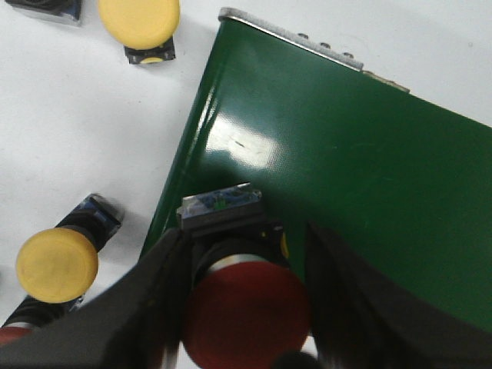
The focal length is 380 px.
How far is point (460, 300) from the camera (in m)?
0.238
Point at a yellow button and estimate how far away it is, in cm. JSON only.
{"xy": [57, 260], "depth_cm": 18.6}
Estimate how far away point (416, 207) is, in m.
0.224
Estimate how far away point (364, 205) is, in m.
0.218
